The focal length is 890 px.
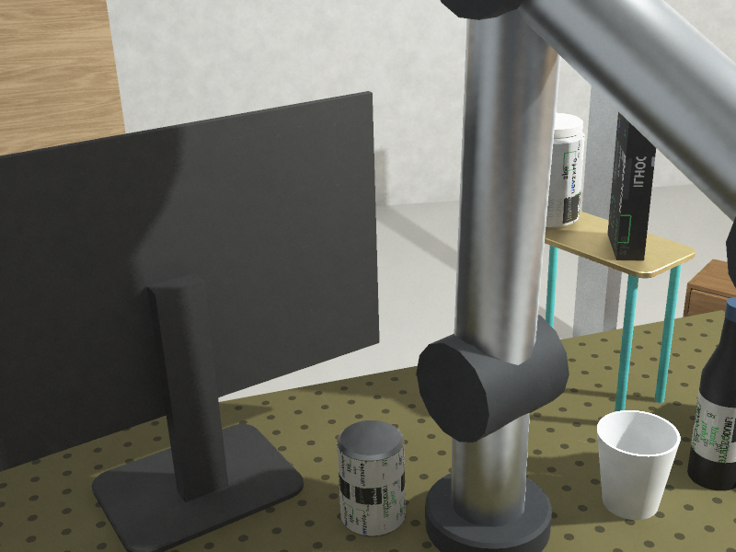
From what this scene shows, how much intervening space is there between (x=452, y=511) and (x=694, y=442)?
309 millimetres

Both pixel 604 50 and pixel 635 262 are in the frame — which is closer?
pixel 604 50

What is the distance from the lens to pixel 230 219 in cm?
97.3

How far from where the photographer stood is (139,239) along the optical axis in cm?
92.3

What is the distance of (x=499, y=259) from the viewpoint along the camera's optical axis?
0.813m

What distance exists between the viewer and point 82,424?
959 mm

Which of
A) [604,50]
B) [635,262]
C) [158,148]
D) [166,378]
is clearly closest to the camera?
[604,50]

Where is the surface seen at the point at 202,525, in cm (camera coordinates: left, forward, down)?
(18.6, 99.9, 28.1)

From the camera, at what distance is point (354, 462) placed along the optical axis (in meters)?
0.946

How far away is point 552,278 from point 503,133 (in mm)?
584

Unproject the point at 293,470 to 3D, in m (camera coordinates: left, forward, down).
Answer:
(0.092, 1.086, 0.238)

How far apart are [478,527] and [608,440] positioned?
0.196 meters

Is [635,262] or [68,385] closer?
[68,385]

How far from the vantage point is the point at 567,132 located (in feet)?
3.721

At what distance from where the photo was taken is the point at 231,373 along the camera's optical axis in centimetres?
104.3

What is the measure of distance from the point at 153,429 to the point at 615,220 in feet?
2.175

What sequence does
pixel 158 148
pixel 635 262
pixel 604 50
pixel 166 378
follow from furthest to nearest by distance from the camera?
pixel 635 262, pixel 166 378, pixel 158 148, pixel 604 50

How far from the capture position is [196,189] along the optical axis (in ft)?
3.079

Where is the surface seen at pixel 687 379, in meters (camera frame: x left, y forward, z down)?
(-0.456, 1.267, 0.148)

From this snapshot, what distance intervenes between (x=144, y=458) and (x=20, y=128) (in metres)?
1.460

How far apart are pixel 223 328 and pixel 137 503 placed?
0.231m

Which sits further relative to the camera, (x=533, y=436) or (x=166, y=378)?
(x=533, y=436)

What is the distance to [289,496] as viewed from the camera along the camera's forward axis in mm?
1048
